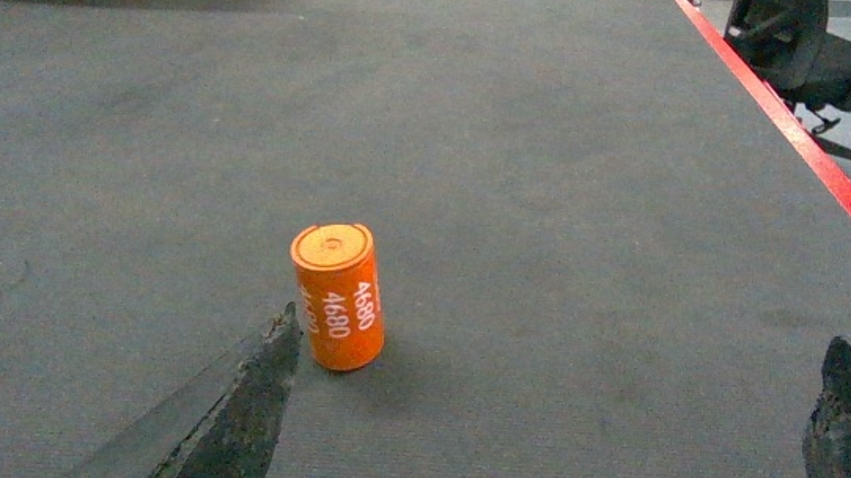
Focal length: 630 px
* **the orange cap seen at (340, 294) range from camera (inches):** 14
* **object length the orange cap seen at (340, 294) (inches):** 4
